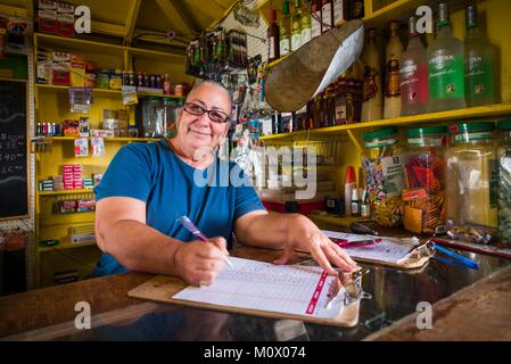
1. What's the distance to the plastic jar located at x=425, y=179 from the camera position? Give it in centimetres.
90.2
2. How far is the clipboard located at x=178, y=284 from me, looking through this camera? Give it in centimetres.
58.8
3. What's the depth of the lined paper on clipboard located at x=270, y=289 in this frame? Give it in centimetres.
57.0
